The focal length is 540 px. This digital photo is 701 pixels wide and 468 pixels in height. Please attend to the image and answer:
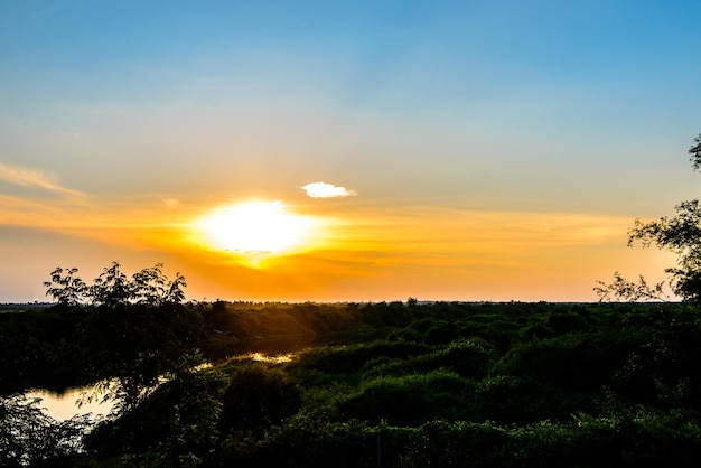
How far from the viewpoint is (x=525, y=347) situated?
4200cm

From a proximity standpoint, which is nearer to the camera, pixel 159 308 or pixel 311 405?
pixel 159 308

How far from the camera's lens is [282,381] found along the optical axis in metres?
33.6

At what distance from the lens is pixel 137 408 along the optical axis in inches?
616

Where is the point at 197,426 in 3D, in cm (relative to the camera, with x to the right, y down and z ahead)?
(-459, 576, 1620)

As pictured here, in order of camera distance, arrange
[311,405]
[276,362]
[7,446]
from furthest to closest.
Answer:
1. [276,362]
2. [311,405]
3. [7,446]

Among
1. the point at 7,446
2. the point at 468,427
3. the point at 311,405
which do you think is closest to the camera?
the point at 7,446

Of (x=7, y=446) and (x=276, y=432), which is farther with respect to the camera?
(x=276, y=432)

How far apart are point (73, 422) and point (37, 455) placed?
120 cm

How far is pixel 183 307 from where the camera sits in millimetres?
16797

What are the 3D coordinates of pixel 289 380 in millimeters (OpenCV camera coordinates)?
(-4100, 9817, 36281)

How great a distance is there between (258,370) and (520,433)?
1709cm

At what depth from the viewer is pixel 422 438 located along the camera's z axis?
64.9ft

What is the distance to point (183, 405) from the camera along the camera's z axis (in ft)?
52.3

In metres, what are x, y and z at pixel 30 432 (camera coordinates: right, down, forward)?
(-9.35, 5.81, 15.79)

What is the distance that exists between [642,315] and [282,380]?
20524 millimetres

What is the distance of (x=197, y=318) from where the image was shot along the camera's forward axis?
17016 millimetres

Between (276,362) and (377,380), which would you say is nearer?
(377,380)

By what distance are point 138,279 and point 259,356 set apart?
171 feet

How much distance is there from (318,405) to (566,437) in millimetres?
19334

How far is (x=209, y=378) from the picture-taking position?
16.7 m

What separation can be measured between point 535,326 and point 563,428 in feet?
136

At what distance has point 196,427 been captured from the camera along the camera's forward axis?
1616 cm
